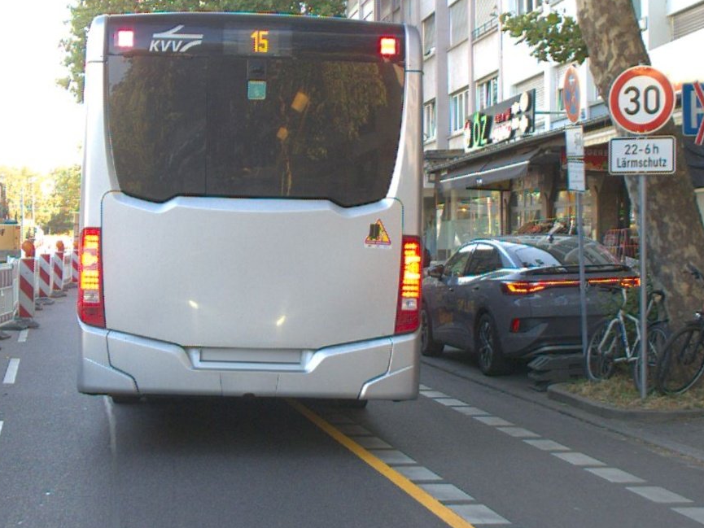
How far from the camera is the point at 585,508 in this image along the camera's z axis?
803 centimetres

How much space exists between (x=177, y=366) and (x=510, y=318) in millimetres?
6836

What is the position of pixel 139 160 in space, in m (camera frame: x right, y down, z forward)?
(-1.48, -0.69, 9.10)

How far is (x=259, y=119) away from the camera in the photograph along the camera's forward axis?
30.2 ft

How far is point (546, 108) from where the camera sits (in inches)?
1338

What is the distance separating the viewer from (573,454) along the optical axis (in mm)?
10155

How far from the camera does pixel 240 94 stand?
30.0ft

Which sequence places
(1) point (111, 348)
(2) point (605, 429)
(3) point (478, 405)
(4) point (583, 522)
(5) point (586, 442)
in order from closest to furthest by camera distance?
(4) point (583, 522) < (1) point (111, 348) < (5) point (586, 442) < (2) point (605, 429) < (3) point (478, 405)

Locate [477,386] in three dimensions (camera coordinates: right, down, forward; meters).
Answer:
(1.39, 1.31, 14.87)

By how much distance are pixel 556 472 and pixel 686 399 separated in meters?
3.44

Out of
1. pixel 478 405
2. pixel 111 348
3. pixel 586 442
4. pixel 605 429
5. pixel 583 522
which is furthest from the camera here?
pixel 478 405

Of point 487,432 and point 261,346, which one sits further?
point 487,432

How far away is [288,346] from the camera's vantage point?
9.23 metres

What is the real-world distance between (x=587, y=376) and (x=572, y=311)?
1.97m

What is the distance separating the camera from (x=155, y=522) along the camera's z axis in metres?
7.32

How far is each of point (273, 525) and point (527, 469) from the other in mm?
2674

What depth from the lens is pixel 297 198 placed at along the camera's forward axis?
9.23 meters

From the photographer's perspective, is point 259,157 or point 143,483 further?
point 259,157

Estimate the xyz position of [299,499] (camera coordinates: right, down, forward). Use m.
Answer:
(-0.33, 1.40, 8.22)

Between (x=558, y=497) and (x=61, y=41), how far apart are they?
43.2 m

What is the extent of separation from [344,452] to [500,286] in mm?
5865

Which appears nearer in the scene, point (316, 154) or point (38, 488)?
point (38, 488)

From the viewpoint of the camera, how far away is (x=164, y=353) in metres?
9.08
